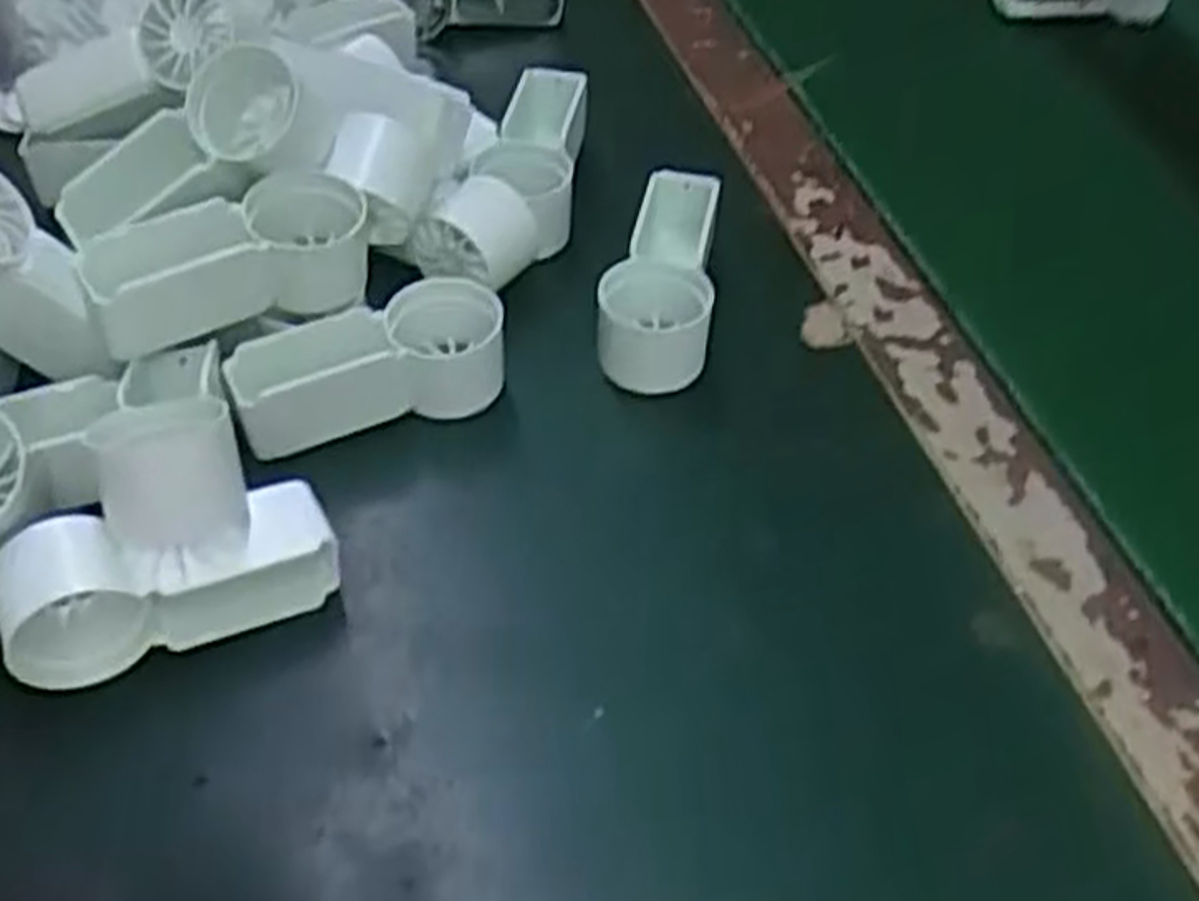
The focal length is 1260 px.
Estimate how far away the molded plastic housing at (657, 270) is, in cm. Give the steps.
Endpoints: (661, 169), (651, 395)
True size ≈ 8.6 cm
Apparent size = √((661 - 651)² + (395 - 169)²) = 226 px
Distance = focal length × true size / apparent size = 1260 × 8.6 / 226 = 47.9 cm
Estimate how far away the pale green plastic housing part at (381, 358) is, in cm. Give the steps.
Endpoints: (229, 394), (503, 334)
True size ≈ 9.9 cm
Apparent size = √((503 - 229)² + (394 - 334)²) = 280 px
Distance = focal length × true size / apparent size = 1260 × 9.9 / 280 = 44.5 cm
